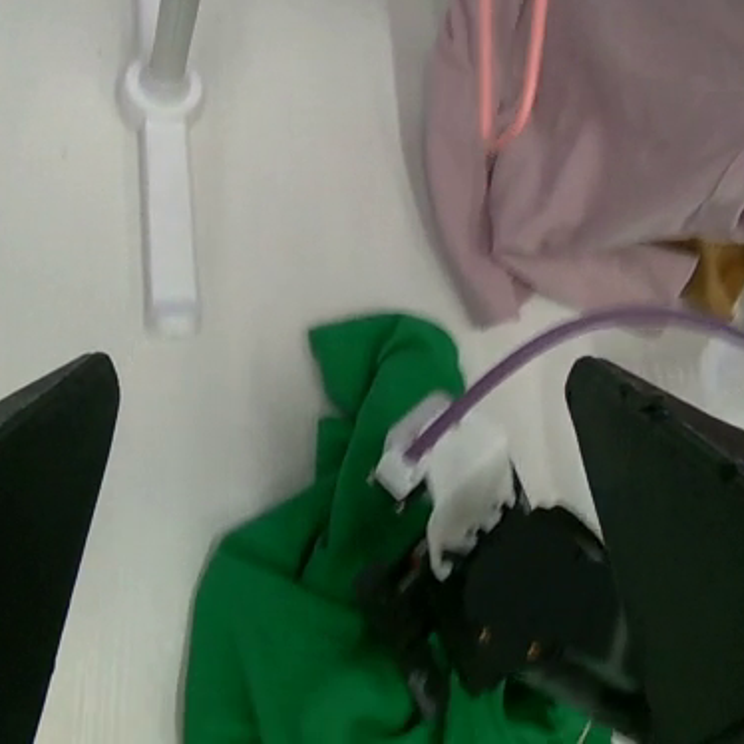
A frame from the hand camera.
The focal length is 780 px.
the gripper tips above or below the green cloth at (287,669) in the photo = above
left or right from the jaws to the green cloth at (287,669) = left
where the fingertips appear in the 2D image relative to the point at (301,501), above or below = above
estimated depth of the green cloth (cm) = 44.0
